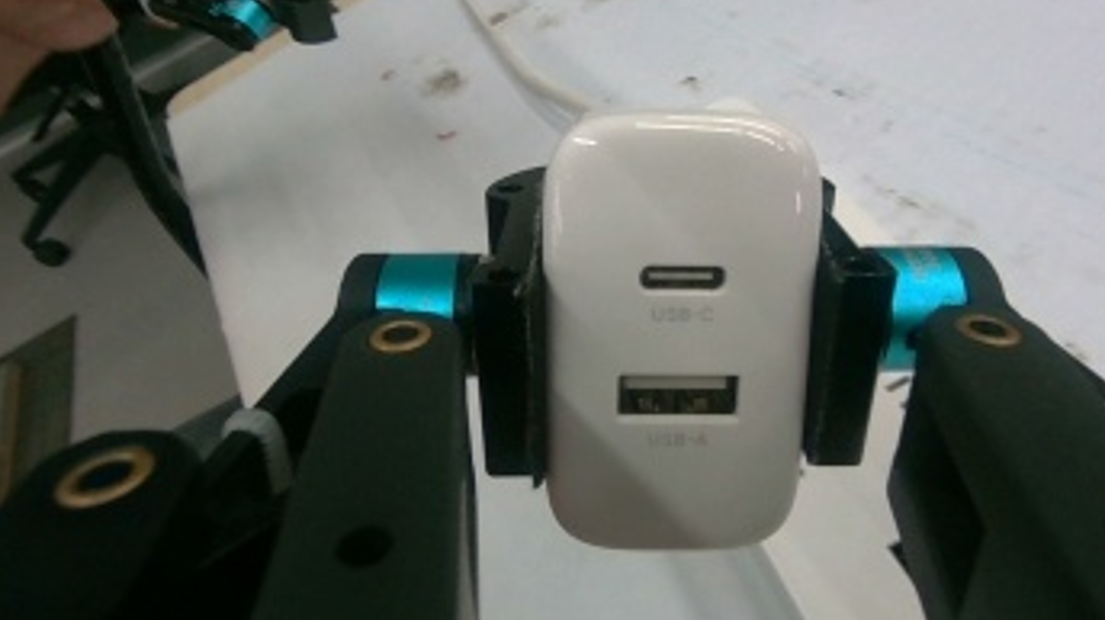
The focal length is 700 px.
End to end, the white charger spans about 6 cm.
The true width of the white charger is 3 cm.
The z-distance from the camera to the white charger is 9 cm.
